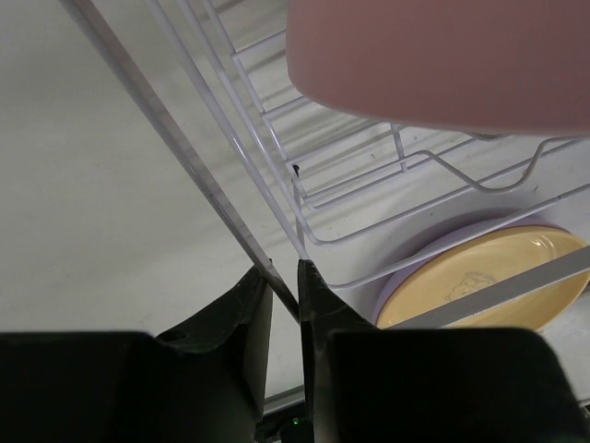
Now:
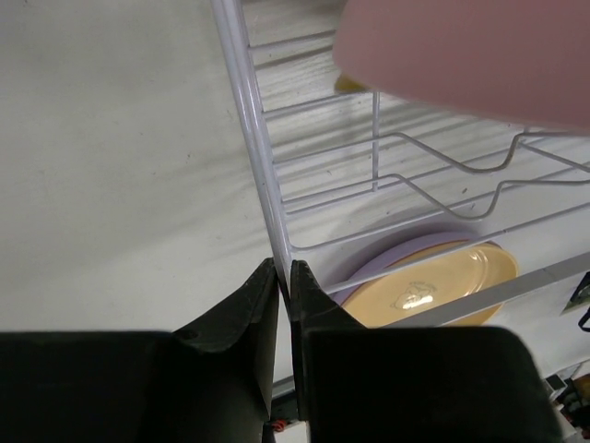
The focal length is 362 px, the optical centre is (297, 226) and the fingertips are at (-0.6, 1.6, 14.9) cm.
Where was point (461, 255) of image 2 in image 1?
[522, 241]
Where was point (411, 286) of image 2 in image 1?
[467, 277]
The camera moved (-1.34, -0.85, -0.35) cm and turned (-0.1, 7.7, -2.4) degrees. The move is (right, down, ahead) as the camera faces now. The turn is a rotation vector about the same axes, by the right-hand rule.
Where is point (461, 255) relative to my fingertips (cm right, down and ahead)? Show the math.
Same point in image 1: (522, 241)
Lens distortion: too large to triangulate
Estimated depth ≈ 33.7 cm
Right of the camera = (x - centre x) × depth / focal length = (461 - 297) × 33.7 / 362 = 15.3 cm
Down from the camera = (y - centre y) × depth / focal length = (255 - 226) × 33.7 / 362 = 2.7 cm
Offset = (right, down, depth) - fingertips = (15.3, 2.7, 33.7) - (-0.6, 1.6, 14.9) = (15.9, 1.1, 18.8) cm
Between the fingers? no
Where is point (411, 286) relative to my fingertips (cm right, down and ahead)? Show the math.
Same point in image 1: (467, 277)
Lens distortion: small
Corrected for the turn = (467, 277) rotated by (0.1, -7.7, 2.4) degrees = (409, 280)
Shift in y = 280 - 286 = -6 px, too small to triangulate
Estimated depth ≈ 35.3 cm
Right of the camera = (x - centre x) × depth / focal length = (411 - 297) × 35.3 / 362 = 11.1 cm
Down from the camera = (y - centre y) × depth / focal length = (286 - 226) × 35.3 / 362 = 5.9 cm
Offset = (right, down, depth) - fingertips = (11.1, 5.9, 35.3) - (-0.6, 1.6, 14.9) = (11.7, 4.3, 20.4) cm
Between the fingers? no
